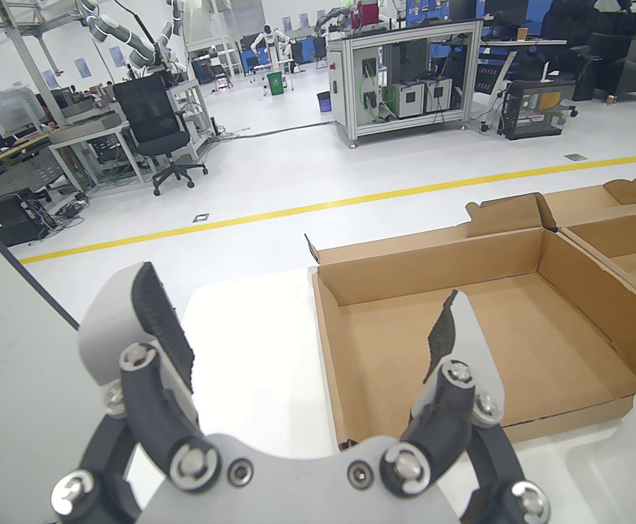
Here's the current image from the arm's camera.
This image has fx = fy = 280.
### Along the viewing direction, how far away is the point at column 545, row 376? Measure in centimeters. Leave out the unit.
28.8

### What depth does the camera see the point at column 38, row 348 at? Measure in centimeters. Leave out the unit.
40.1

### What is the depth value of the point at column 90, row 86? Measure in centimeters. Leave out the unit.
340.9

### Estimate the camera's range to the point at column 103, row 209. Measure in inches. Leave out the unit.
108.3

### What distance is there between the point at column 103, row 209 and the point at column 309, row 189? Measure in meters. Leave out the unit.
2.186

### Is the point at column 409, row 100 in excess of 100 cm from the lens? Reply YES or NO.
YES.

